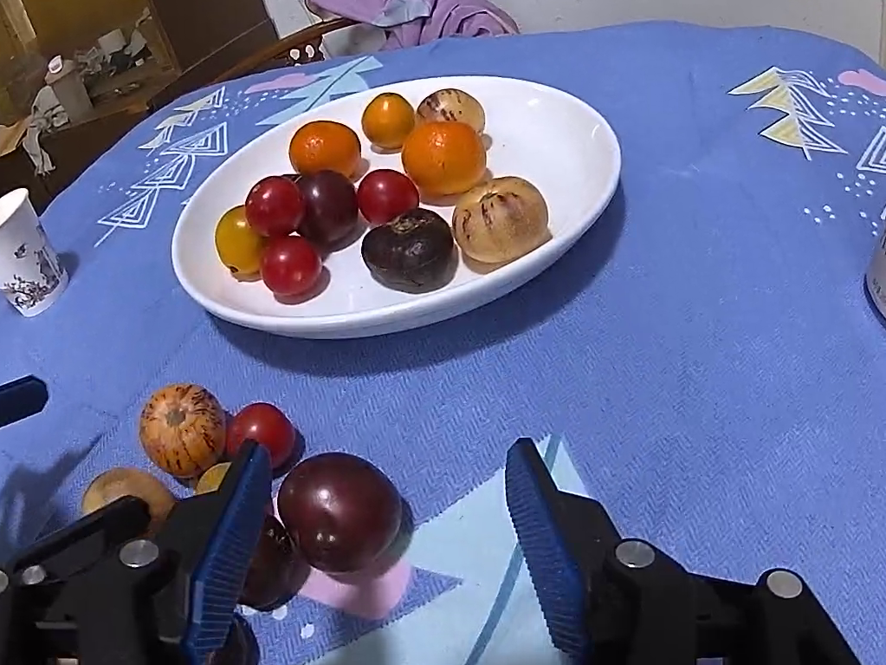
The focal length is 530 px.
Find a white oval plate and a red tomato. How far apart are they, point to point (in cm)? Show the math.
White oval plate: pixel (552, 140), depth ≈ 30.4 cm
Red tomato: pixel (384, 192), depth ≈ 27.0 cm
Difference across the image ≈ 11.1 cm
Depth difference = 30.4 - 27.0 = 3.4 cm
Distance = √(difference across the image² + depth difference²) = √(11.1² + 3.4²) = 11.6 cm
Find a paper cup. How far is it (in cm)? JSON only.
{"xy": [9, 246], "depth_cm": 31.6}
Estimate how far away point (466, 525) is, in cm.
17.2
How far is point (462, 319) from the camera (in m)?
0.24
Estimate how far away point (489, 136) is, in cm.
33.9
